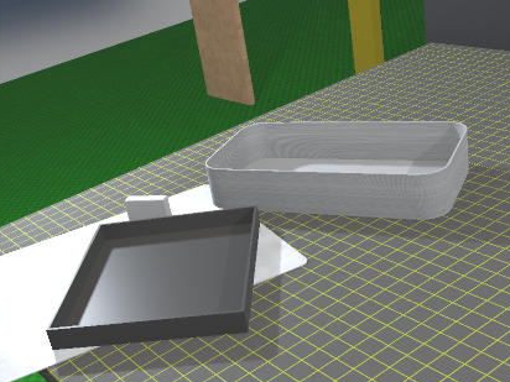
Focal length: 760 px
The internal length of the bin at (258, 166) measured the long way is 32.6 centimetres.
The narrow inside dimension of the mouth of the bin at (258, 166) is 16.5 centimetres.
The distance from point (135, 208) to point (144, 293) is 18.6 centimetres.
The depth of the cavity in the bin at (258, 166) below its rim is 5.8 centimetres.
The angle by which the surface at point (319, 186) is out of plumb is 0°.
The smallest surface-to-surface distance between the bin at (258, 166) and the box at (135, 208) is 6.5 centimetres.
